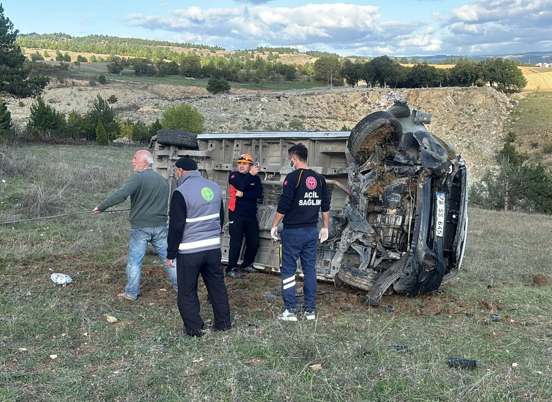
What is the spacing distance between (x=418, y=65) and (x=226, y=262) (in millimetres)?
74324

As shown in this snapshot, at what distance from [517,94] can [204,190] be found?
72.9 meters

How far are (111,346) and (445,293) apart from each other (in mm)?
4601

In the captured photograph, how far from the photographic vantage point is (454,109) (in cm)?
6312

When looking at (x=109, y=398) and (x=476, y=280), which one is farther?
(x=476, y=280)

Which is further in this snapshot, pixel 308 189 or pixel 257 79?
pixel 257 79

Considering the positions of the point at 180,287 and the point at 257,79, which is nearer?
the point at 180,287

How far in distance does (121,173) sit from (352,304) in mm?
11453

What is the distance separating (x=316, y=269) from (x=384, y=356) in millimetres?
2999

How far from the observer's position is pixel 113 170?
1652 centimetres

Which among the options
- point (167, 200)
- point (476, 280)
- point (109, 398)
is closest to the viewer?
point (109, 398)

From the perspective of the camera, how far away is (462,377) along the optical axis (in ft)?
12.8

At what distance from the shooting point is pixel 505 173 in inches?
915

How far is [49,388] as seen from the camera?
12.0 ft

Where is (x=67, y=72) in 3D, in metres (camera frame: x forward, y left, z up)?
(72.00, 29.83, 18.45)

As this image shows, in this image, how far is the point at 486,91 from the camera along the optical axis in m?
64.3

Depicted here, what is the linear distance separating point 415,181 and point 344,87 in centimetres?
6983

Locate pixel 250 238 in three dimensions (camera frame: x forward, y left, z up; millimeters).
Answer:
(7852, 397, -581)

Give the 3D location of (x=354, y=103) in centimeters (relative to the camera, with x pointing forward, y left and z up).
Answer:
(6494, -1021, 1264)

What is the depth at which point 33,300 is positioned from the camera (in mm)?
5762

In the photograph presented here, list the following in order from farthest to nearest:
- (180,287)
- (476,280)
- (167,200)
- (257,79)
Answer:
(257,79)
(476,280)
(167,200)
(180,287)

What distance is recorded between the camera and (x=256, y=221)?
25.8 feet

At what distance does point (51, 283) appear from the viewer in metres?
6.48
